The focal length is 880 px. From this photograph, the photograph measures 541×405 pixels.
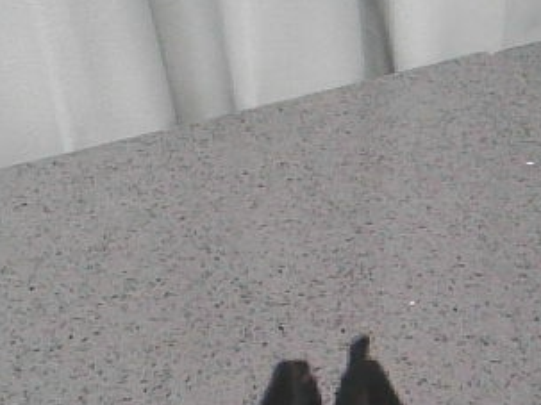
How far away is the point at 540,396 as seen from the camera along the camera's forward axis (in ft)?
1.224

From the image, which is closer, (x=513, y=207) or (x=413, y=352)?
(x=413, y=352)

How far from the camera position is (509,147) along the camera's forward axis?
51.3 cm

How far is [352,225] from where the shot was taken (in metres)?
0.468

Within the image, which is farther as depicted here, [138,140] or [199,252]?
[138,140]

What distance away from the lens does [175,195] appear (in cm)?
50.0

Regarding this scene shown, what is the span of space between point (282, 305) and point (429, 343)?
0.239ft

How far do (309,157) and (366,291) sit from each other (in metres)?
0.115

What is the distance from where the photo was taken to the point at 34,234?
480 mm

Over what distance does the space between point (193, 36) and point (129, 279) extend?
17.7cm

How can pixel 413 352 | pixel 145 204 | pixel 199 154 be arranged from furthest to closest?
1. pixel 199 154
2. pixel 145 204
3. pixel 413 352

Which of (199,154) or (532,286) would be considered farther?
(199,154)

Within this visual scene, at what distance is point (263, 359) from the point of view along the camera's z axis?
0.401 meters

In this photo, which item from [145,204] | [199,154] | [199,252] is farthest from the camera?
[199,154]

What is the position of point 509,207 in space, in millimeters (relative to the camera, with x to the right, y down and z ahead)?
(130, 3, 470)

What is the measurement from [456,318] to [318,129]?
0.173 metres

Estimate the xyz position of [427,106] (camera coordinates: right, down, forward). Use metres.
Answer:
(0.100, -0.061, 0.554)

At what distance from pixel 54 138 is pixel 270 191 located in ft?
0.458

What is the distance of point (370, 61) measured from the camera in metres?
0.601

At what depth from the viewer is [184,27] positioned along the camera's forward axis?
54.6 cm

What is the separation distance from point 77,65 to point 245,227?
13.4cm

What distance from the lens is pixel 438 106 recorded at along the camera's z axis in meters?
0.553

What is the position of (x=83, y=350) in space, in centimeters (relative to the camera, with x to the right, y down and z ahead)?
(-8.5, 6.8, 41.4)
